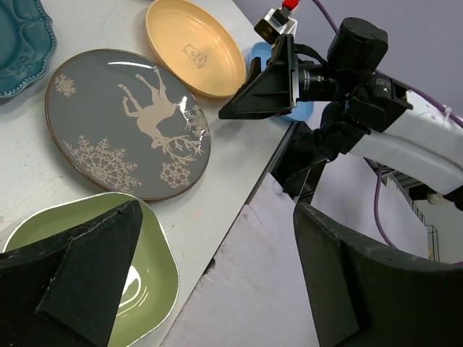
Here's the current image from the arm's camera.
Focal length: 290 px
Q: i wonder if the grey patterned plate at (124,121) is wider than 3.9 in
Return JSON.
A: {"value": true}
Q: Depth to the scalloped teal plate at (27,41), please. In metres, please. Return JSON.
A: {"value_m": 0.320}
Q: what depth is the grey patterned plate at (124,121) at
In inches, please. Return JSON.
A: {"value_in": 14.5}
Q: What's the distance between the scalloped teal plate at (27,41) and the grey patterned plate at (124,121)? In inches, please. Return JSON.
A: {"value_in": 5.3}
